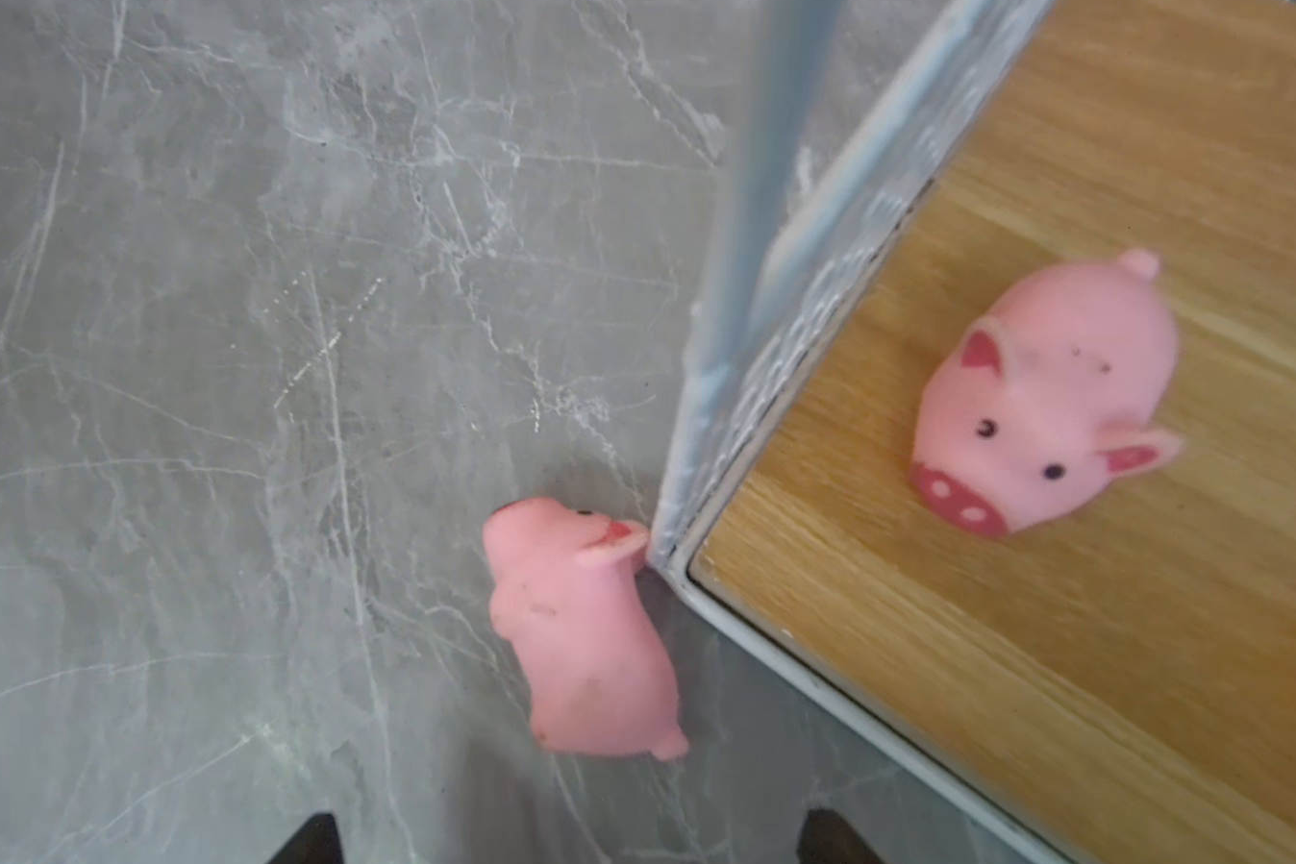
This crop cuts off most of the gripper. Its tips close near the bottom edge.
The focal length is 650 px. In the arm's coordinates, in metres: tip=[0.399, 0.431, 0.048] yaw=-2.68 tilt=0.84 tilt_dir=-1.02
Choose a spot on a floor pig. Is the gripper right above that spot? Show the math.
Floor pig: pixel (586, 634)
Where the gripper would land: (581, 819)
Offset right in the picture ≈ 0.004 m
Offset up in the picture ≈ 0.028 m
Picture right, in the arm's axes = (cos(yaw), sin(yaw)) = (cos(-2.68), sin(-2.68)) = (-0.895, -0.445)
Picture up, in the arm's axes = (-sin(yaw), cos(yaw)) = (0.445, -0.895)
Move = offset right · picture right + offset up · picture up = 0.004 · (-0.895, -0.445) + 0.028 · (0.445, -0.895) = (0.009, -0.027) m
Goal = tip + move = (0.399, 0.431) + (0.009, -0.027) = (0.408, 0.404) m
Distance to move = √(0.009² + (-0.027)²) = 0.028 m
Lined up (within 0.02 m)? 0.028 ≥ 0.02, so no
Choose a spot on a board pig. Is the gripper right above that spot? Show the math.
Board pig: pixel (1048, 394)
Where the gripper would land: (581, 819)
Offset right in the picture ≈ 0.078 m
Offset up in the picture ≈ 0.060 m
Picture right, in the arm's axes = (cos(yaw), sin(yaw)) = (cos(-2.68), sin(-2.68)) = (-0.895, -0.445)
Picture up, in the arm's axes = (-sin(yaw), cos(yaw)) = (0.445, -0.895)
Move = offset right · picture right + offset up · picture up = 0.078 · (-0.895, -0.445) + 0.060 · (0.445, -0.895) = (-0.043, -0.088) m
Goal = tip + move = (0.399, 0.431) + (-0.043, -0.088) = (0.356, 0.343) m
Distance to move = √((-0.043)² + (-0.088)²) = 0.098 m
Lined up (within 0.02 m)? 0.098 ≥ 0.02, so no
